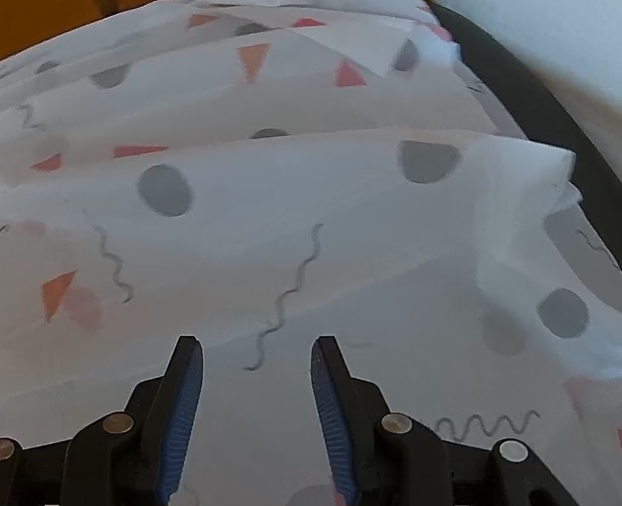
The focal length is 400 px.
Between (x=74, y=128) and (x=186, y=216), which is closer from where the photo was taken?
(x=186, y=216)

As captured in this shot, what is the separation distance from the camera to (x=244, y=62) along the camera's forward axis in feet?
0.878

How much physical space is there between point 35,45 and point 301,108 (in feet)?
0.941

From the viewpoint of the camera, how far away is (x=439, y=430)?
6.98 inches

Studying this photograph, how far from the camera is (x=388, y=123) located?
0.274 meters

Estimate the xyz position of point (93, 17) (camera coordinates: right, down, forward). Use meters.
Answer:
(-0.207, -0.234, 0.301)

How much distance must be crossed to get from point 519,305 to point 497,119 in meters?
0.168

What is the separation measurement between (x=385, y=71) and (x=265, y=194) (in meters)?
0.158

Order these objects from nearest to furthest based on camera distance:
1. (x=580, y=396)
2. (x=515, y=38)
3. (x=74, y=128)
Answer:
(x=580, y=396) < (x=74, y=128) < (x=515, y=38)

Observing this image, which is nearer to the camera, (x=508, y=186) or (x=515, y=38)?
(x=508, y=186)

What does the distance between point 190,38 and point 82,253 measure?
220 millimetres

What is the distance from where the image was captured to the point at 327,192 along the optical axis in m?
0.200

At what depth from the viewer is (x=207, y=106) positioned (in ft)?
0.869

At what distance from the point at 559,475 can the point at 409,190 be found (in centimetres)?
17.9

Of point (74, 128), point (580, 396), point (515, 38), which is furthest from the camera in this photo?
point (515, 38)

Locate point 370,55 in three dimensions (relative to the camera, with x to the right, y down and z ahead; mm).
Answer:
(50, -150, 279)

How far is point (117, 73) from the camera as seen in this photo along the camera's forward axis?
24.4cm

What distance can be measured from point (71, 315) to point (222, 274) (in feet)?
0.302

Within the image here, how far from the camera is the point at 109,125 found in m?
0.250

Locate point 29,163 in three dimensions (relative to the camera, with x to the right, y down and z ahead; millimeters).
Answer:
(-198, -64, 228)

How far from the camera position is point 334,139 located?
19.2cm

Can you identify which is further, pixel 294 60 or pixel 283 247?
pixel 294 60

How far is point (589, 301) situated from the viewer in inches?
6.84
